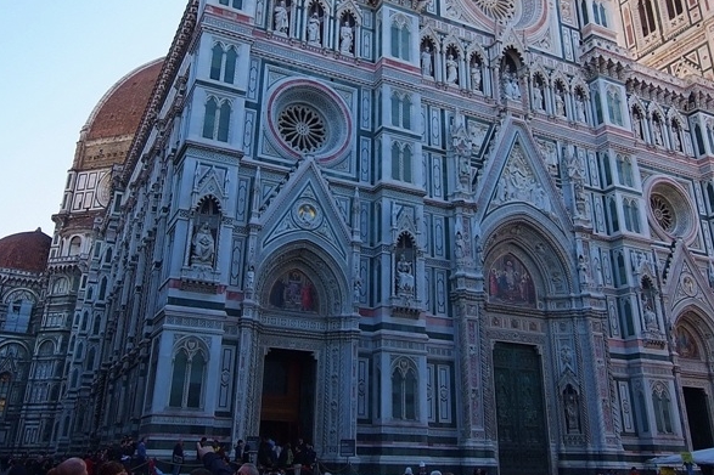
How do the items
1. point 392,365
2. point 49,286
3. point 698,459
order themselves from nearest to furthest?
1. point 698,459
2. point 392,365
3. point 49,286

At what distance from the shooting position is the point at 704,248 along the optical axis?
31.7 m

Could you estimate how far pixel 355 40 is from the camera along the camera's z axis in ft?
84.6

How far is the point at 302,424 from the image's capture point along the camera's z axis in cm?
2205

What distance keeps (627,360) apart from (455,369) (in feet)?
25.7

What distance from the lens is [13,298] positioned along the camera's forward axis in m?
56.9

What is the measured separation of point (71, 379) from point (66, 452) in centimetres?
745

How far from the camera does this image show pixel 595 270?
2742 centimetres

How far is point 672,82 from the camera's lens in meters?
33.8

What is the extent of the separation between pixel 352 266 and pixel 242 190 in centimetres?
431

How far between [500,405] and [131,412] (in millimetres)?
12347

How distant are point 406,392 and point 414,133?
9.09 m

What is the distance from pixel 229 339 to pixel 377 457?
5534mm

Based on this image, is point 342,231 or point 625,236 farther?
point 625,236

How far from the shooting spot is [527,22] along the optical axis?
104 ft

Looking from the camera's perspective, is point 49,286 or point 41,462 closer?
point 41,462

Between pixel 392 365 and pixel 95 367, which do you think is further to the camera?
pixel 95 367

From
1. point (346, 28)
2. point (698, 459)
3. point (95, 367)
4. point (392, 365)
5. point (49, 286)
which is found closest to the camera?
point (698, 459)

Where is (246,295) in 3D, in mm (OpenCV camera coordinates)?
(-3262, 1656, 20684)

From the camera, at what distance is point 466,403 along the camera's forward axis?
2287 cm

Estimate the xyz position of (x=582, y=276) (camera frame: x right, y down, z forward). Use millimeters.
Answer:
(8535, 1402, 26732)

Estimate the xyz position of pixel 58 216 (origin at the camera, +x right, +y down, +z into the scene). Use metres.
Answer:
(-23.80, -1.78, 55.56)

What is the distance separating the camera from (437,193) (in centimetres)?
2526
